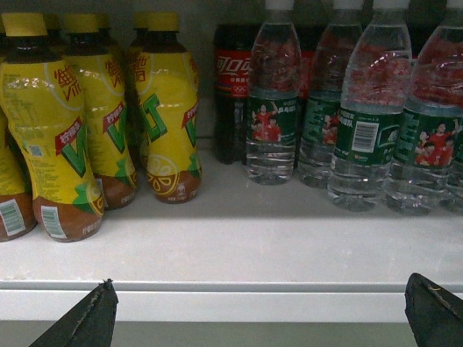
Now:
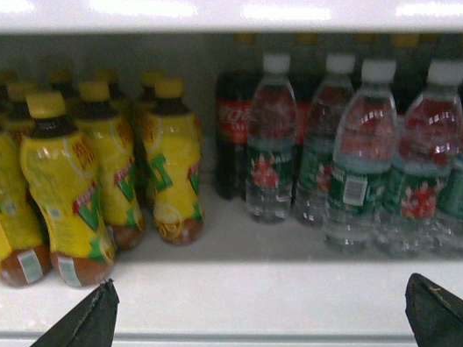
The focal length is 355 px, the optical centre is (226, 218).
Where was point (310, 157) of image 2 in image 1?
[315, 107]
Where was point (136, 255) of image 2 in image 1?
[128, 212]
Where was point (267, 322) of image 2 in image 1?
[270, 273]
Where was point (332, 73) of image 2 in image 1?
[340, 11]
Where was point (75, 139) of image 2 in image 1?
[58, 64]
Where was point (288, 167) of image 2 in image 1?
[291, 119]
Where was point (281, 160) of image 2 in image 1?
[284, 110]
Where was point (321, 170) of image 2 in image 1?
[327, 121]
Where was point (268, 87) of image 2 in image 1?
[271, 29]
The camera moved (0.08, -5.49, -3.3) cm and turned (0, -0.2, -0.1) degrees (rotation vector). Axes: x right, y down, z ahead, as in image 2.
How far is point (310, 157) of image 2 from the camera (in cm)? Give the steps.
In image 1: (315, 107)
Lens distortion: small
Without the rotation = (315, 107) rotated by (0, 0.2, 0.1) degrees = (317, 107)
Shift in y = 107 - 157 = -50 px
Pixels from centre = 107 - 218 = -111 px
Depth = (focal length * move down - pixels from centre * move ahead) / shift = (355 * (-5.49) - (-111) * (-3.3)) / (-50) = (-1948.95 - 366.3) / (-50) = -2315.25 / (-50) = 46.3 cm
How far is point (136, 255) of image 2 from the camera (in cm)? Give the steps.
In image 1: (128, 212)
Lens distortion: small
Without the rotation = (128, 212) rotated by (0, 0.2, 0.1) degrees = (129, 212)
Shift in y = 212 - 255 = -43 px
Pixels from centre = 212 - 218 = -6 px
Depth = (focal length * move down - pixels from centre * move ahead) / shift = (355 * (-5.49) - (-6) * (-3.3)) / (-43) = (-1948.95 - 19.8) / (-43) = -1968.75 / (-43) = 45.8 cm
